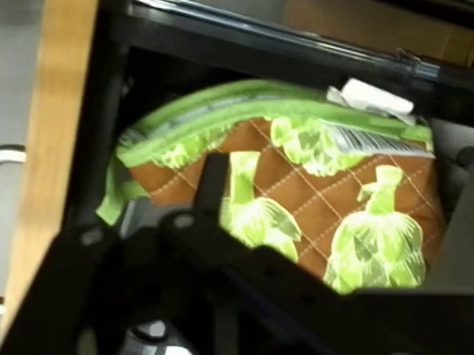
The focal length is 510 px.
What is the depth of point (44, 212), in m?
0.231
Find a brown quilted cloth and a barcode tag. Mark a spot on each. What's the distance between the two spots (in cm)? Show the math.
Brown quilted cloth: at (319, 198), depth ≈ 26.9 cm
Barcode tag: at (356, 142), depth ≈ 26.0 cm
Offset in the image plane ≈ 3.5 cm
Depth offset = 26.9 − 26.0 = 0.9 cm
Straight-line distance = √(offset in the image plane² + depth offset²) = √(3.5² + 0.9²) = 3.6 cm
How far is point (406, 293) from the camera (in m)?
0.099
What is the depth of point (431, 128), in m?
0.274
